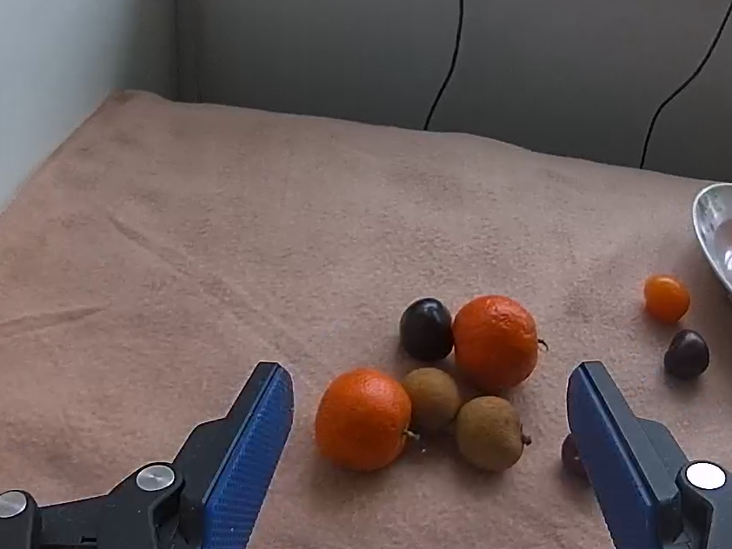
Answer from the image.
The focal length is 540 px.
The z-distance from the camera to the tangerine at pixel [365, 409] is 174 mm.
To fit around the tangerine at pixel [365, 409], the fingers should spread 32 mm.
